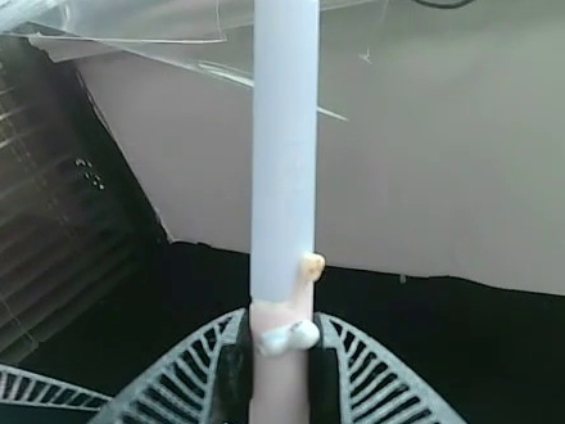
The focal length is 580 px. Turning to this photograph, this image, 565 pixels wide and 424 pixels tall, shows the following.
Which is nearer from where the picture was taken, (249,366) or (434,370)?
(249,366)

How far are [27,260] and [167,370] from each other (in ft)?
1.816

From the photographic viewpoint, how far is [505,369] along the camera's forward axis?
40.1cm

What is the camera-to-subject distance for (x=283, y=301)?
13.0 centimetres

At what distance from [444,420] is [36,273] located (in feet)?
1.952

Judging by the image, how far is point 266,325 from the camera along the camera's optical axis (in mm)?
130

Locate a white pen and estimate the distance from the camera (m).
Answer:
(285, 123), 0.129 m

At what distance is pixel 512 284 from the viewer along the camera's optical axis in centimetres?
45.3

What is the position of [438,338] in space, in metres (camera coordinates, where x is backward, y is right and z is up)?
(-0.449, 0.124, -0.100)

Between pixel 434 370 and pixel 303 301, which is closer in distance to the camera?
pixel 303 301

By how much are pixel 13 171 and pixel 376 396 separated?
56.6cm

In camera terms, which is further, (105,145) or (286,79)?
(105,145)

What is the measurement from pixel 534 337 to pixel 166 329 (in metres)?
0.343

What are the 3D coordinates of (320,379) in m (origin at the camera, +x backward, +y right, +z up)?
(-0.119, 0.008, -0.035)

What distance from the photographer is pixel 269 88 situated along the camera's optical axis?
13.0 centimetres

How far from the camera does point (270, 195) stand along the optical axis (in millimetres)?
131

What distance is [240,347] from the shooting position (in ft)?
0.405

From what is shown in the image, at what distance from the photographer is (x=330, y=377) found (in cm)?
11.5
